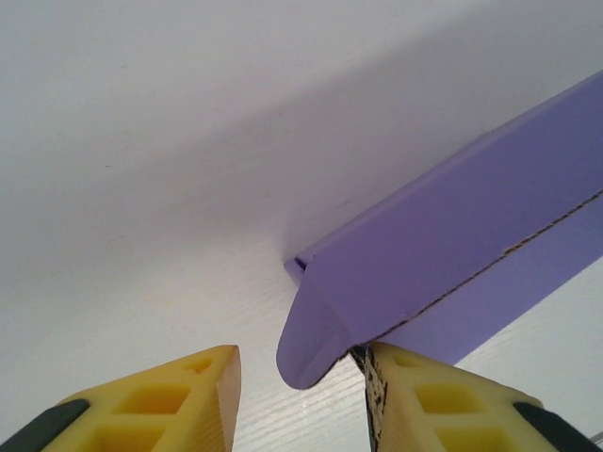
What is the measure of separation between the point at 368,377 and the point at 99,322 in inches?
6.75

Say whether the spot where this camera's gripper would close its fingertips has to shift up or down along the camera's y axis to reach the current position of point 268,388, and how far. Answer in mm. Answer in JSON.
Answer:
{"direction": "down", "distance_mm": 58}

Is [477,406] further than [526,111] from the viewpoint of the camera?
No

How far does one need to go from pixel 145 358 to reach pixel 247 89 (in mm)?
162

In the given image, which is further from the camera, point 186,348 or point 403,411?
point 186,348

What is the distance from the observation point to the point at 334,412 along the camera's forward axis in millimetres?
215

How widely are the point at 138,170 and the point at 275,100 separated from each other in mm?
87

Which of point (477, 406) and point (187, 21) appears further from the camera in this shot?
point (187, 21)

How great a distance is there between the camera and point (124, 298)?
0.668ft

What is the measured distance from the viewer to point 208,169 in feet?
0.687

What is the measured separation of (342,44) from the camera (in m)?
0.219

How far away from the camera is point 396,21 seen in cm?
22.2

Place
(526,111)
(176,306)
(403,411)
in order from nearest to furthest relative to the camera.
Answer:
(403,411) → (176,306) → (526,111)

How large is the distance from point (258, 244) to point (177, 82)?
0.337ft

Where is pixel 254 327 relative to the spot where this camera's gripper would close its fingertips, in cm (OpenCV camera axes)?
(-2.7, 2.3, 11.8)

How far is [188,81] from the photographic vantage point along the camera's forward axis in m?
0.209

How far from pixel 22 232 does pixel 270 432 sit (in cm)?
17.7

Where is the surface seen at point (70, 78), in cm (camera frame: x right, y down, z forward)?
(-12.6, -8.1, 20.2)

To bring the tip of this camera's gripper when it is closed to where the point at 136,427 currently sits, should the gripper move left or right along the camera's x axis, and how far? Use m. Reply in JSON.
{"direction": "left", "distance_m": 0.028}

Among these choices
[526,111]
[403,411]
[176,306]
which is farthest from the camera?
[526,111]

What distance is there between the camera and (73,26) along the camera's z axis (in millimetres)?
202

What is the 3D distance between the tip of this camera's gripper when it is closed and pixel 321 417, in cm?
14.4

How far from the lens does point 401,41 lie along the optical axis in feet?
0.730

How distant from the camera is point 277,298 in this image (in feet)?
0.697

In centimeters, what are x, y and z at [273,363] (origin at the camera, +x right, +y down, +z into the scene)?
(-1.4, 7.9, 21.2)

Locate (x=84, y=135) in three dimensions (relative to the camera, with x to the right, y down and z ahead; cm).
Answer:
(-11.8, -5.0, 20.2)

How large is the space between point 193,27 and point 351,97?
9.9 centimetres
